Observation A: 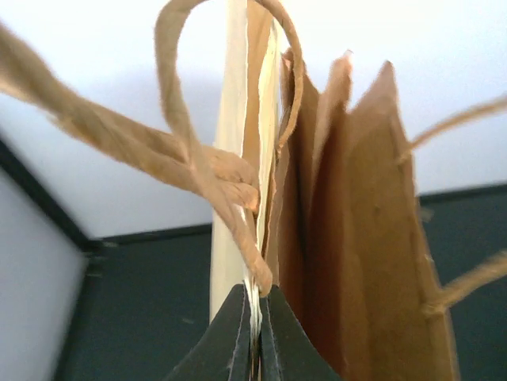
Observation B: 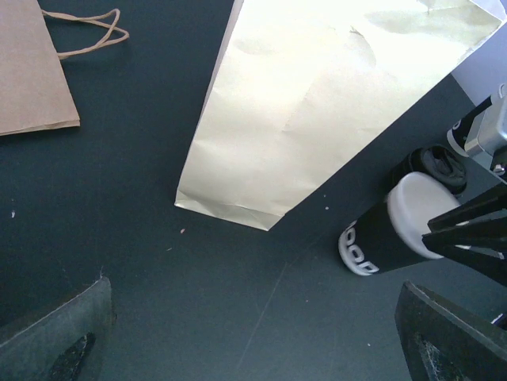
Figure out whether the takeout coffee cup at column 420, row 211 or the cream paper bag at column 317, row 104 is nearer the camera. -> The cream paper bag, it seems.
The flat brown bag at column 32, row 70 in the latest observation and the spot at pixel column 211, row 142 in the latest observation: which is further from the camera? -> The more distant is the flat brown bag at column 32, row 70 in the latest observation.
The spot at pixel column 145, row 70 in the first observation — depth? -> 43.6cm from the camera.
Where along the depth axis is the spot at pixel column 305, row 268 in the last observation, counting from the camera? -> About 35.2cm from the camera.
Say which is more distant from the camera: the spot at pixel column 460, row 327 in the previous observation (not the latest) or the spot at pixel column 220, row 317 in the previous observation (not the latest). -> I'd go with the spot at pixel column 460, row 327 in the previous observation (not the latest).
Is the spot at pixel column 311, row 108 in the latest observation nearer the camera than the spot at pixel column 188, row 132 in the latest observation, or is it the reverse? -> Closer: the spot at pixel column 311, row 108 in the latest observation
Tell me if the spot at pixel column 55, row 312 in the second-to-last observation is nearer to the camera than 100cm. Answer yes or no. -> yes
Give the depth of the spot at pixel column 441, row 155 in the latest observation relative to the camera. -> 43.8cm from the camera.
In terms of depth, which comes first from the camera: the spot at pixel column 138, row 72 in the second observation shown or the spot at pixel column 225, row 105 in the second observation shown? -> The spot at pixel column 225, row 105 in the second observation shown is in front.
